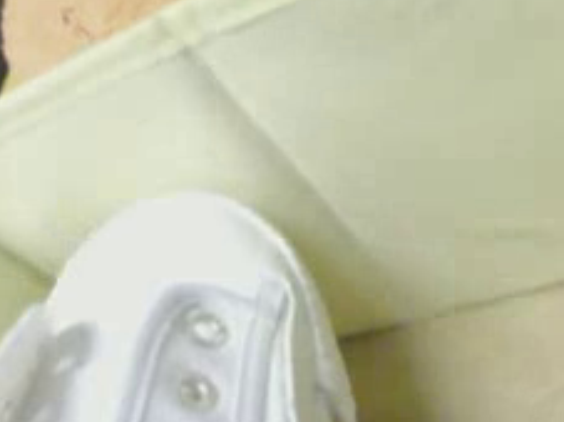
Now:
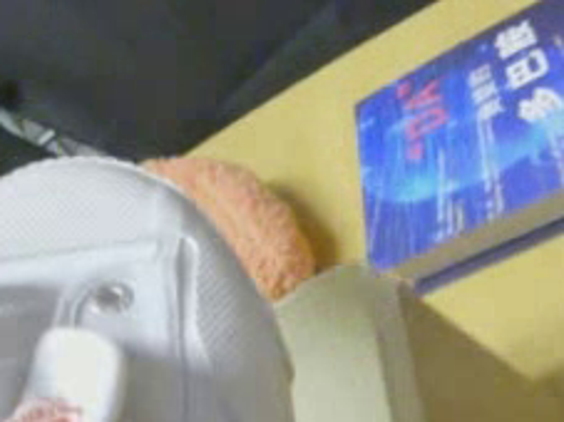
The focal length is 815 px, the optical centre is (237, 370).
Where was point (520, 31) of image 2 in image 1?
out of view
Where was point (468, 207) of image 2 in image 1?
out of view
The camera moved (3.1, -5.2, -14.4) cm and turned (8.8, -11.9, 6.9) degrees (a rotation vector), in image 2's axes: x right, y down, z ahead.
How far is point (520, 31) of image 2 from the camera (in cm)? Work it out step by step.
Same point in image 1: out of view, so can't triangulate
Estimated depth ≈ 45.6 cm
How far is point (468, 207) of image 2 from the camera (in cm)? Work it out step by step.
Same point in image 1: out of view, so can't triangulate
Estimated depth ≈ 42.3 cm
